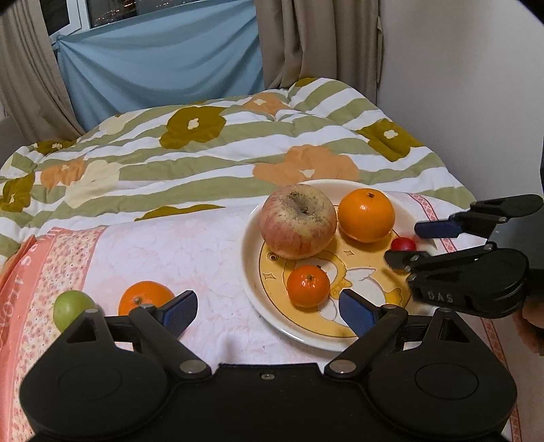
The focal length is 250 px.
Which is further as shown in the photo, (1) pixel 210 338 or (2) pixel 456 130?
(2) pixel 456 130

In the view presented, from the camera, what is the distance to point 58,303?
0.183 metres

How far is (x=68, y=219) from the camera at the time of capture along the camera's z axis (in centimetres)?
62.6

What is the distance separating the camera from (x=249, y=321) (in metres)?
0.220

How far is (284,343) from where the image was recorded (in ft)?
0.672

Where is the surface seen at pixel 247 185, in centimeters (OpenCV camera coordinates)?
(-5.1, -12.6, 62.2)

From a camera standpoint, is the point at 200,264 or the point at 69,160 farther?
the point at 69,160

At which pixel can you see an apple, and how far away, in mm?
(298, 222), 210 mm

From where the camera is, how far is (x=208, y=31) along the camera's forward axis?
97.5 centimetres

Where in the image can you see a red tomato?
(403, 244)

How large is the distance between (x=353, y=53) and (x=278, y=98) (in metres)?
0.520

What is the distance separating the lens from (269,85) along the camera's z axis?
1138mm

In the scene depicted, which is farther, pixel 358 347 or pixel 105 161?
pixel 105 161

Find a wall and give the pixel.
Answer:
(476, 85)

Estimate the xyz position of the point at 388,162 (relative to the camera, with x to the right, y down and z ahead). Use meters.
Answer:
(0.355, -0.219, 0.668)

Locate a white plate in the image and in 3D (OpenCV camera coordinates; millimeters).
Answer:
(252, 289), at (-13, 44, 207)

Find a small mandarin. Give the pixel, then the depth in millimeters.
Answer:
[308,286], 203 millimeters

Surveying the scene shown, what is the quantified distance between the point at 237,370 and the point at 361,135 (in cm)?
87.9

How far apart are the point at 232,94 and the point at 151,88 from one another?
46.9 cm

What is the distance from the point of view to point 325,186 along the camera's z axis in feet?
0.953

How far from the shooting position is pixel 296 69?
981 mm

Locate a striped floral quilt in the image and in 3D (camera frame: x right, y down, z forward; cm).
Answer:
(204, 163), at (-18.4, -21.2, 70.1)

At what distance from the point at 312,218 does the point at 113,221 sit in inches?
24.27
